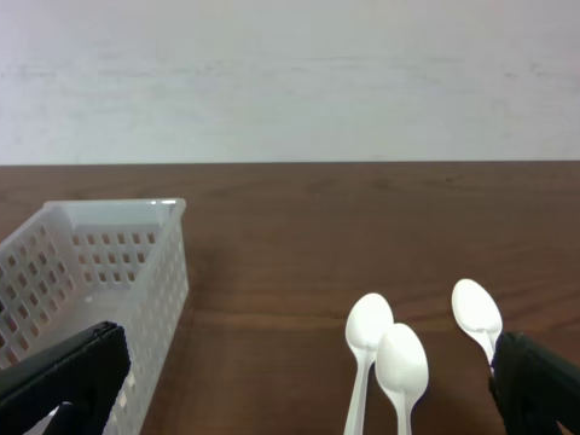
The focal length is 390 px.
Splitting the photo down the middle, which half would be safe to throw away if the part of the white basket @ column 86, row 267 is needed, left or right?
(1) left
(2) right
(2) right
Suppose you trimmed away the right half of the picture. Would most of the white basket @ column 86, row 267 remain?
(1) yes
(2) no
(1) yes
